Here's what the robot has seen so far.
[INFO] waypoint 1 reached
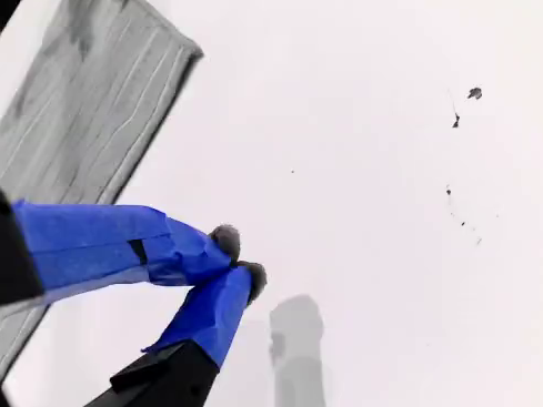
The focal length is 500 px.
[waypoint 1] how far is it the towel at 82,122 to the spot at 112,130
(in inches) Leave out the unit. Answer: 2
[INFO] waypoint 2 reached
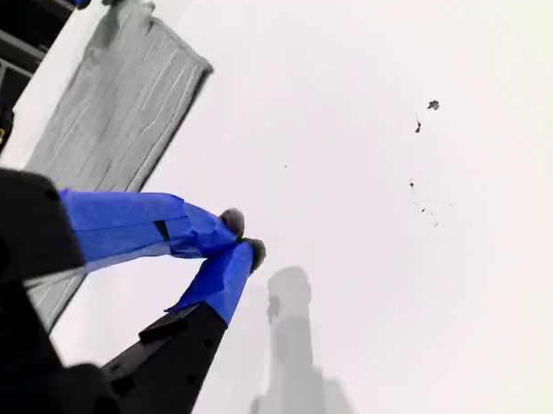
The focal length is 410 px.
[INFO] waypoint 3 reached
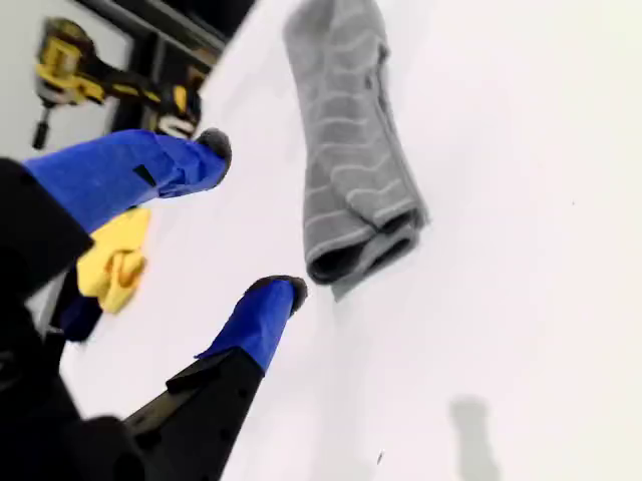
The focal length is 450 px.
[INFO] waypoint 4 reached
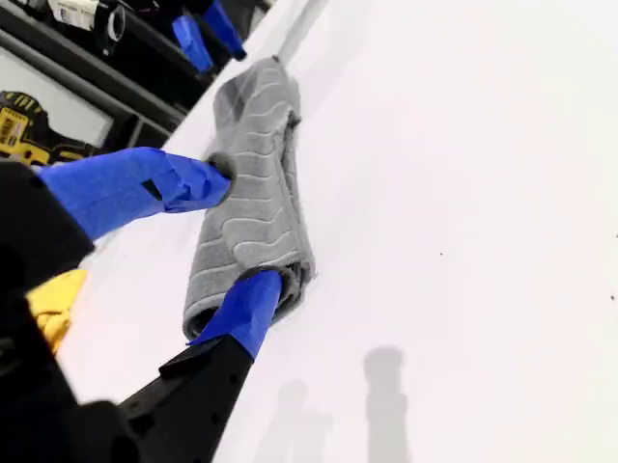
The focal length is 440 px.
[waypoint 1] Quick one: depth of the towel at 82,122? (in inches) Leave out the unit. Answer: 13
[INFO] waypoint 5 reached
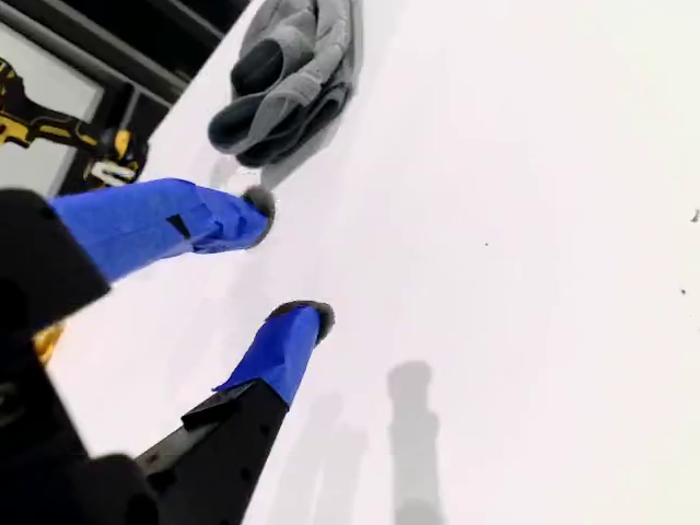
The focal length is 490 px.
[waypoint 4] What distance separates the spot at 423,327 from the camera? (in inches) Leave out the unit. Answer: 7
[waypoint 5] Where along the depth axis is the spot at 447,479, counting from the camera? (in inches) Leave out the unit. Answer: 6
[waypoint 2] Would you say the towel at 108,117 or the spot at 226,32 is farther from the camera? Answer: towel at 108,117
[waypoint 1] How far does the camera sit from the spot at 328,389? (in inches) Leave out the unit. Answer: 6
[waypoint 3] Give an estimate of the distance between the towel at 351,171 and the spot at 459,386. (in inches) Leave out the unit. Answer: 5
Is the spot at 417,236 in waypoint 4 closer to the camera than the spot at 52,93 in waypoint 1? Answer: Yes.
